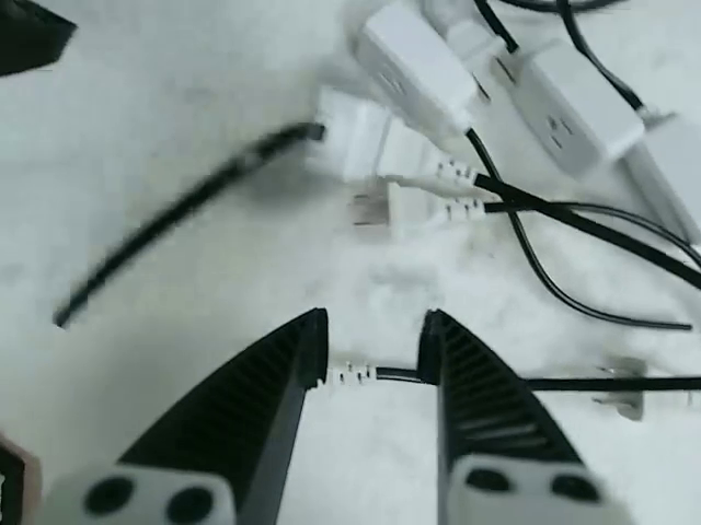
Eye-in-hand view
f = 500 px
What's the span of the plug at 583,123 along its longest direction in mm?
53 millimetres.
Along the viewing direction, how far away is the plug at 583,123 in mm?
181 millimetres.
